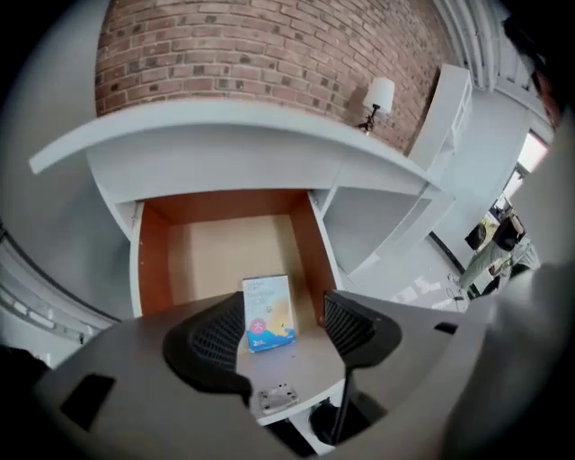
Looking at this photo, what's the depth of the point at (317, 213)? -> approximately 10.1 in
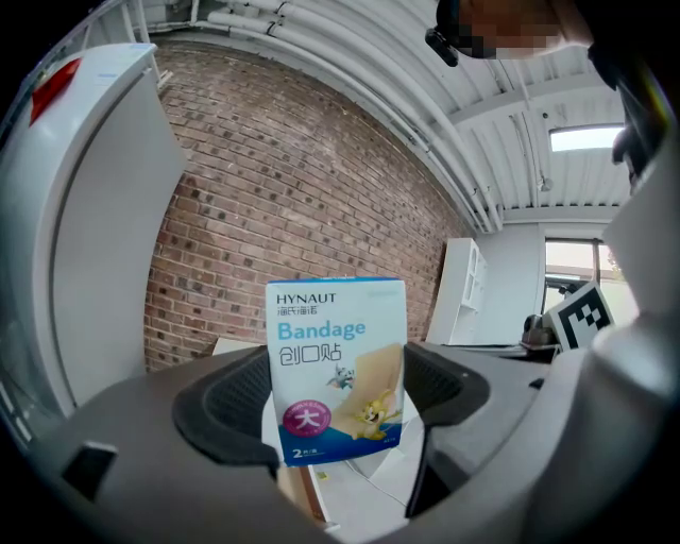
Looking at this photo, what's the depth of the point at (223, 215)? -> approximately 24.6 in
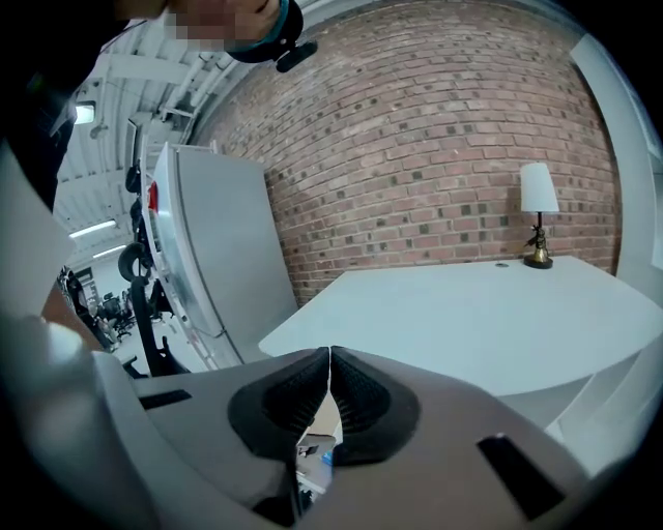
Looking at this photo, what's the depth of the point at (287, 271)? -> approximately 37.7 in
